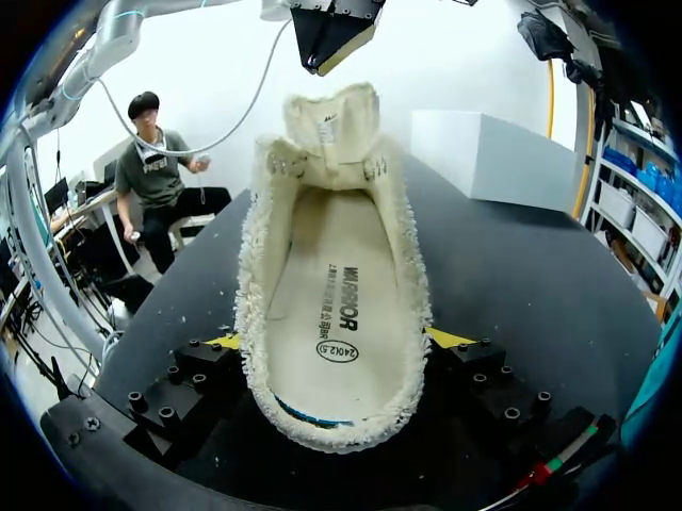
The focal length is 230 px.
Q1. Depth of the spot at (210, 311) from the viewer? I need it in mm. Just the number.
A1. 137

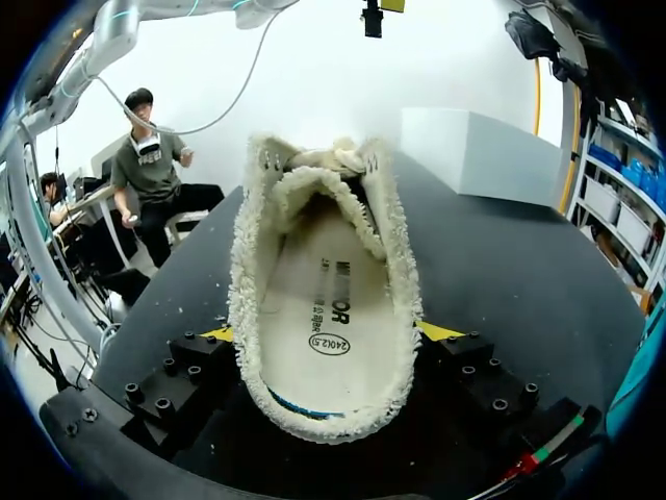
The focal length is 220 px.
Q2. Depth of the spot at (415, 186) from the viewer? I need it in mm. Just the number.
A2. 336

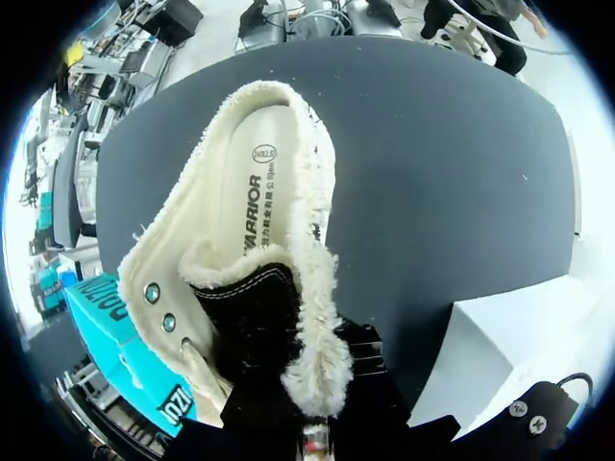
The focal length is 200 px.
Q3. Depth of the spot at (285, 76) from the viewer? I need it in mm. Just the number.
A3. 201

